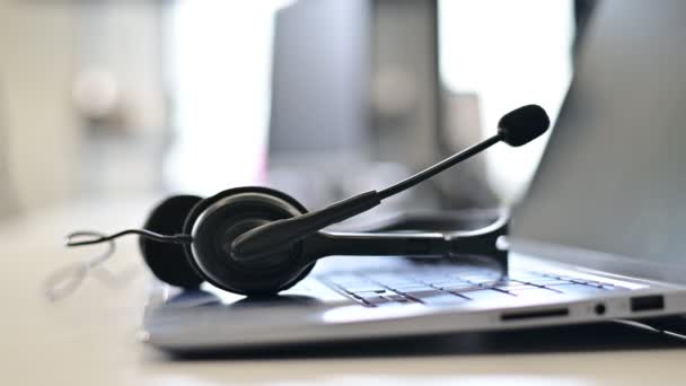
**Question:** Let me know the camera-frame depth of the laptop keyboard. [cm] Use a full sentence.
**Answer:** Seen from the camera, the laptop keyboard lies at a depth of 59.1 centimeters.

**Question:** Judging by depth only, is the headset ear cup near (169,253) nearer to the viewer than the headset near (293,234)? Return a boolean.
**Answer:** False

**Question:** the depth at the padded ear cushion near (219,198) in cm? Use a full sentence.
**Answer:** Relative to the camera, the padded ear cushion near (219,198) sits at a depth of 58.9 centimeters.

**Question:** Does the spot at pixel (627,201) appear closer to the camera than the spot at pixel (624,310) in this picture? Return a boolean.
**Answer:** False

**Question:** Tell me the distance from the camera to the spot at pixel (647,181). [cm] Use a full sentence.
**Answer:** The spot at pixel (647,181) lies at roughly 62.1 centimeters from the camera.

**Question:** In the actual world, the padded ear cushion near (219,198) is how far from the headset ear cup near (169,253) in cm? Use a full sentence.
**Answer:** As the crow flies, the padded ear cushion near (219,198) to the headset ear cup near (169,253) is 9.5 centimeters.

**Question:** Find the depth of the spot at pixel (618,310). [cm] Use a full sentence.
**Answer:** From the lens, the spot at pixel (618,310) is about 52.4 centimeters away.

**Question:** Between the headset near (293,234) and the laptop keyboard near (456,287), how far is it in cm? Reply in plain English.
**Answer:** Straight-line distance, the laptop keyboard near (456,287) to the headset near (293,234): 9.0 centimeters.

